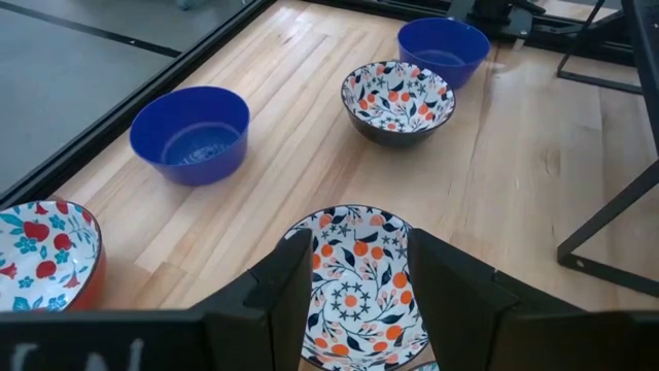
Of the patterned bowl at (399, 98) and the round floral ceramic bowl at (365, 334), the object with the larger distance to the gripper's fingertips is the patterned bowl.
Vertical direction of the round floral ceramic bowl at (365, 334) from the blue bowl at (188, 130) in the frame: down
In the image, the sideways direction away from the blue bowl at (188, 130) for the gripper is right.
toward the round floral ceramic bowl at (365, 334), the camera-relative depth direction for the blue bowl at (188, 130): closer
